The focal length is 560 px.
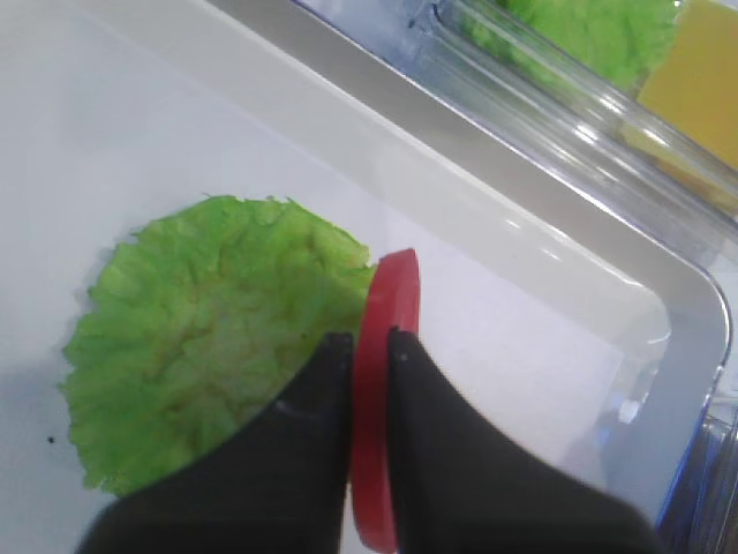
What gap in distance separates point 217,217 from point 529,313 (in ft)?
0.457

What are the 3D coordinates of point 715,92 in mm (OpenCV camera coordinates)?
(151, -73, 249)

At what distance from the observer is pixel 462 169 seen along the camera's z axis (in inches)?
9.96

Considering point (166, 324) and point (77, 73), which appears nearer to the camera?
point (166, 324)

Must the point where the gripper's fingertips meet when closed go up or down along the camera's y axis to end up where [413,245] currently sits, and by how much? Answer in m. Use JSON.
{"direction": "up", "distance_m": 0.031}

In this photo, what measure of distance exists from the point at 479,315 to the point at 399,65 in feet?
0.384

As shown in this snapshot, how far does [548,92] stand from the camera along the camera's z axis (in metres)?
0.214

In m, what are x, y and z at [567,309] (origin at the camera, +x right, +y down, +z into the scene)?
(0.088, 0.023, 0.253)

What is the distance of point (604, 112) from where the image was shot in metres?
0.205

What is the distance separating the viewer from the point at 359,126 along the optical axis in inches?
9.68

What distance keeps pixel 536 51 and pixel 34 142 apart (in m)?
0.189

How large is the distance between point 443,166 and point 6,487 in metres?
0.208

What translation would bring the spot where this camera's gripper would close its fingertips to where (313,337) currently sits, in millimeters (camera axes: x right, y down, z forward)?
(-22, 4, 86)

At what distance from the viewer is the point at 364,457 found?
120 mm

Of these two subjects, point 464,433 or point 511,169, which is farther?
point 511,169

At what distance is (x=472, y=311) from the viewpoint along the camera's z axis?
24.4 centimetres

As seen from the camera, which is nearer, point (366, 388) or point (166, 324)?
point (366, 388)

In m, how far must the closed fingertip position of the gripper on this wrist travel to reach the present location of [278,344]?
0.090

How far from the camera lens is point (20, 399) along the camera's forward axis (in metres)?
0.203

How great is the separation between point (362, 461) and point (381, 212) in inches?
5.42

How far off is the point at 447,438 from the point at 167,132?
194mm

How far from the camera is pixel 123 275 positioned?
0.199 metres

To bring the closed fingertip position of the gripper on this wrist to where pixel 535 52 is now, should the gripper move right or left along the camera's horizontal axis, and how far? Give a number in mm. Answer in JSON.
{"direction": "right", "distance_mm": 57}

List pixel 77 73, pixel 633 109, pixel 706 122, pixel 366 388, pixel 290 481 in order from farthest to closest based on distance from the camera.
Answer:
pixel 706 122 → pixel 77 73 → pixel 633 109 → pixel 366 388 → pixel 290 481

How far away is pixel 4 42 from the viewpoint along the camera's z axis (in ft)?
0.722

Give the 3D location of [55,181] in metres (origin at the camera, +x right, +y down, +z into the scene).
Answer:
(-0.121, -0.030, 0.216)

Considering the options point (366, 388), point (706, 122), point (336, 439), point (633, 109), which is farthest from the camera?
point (706, 122)
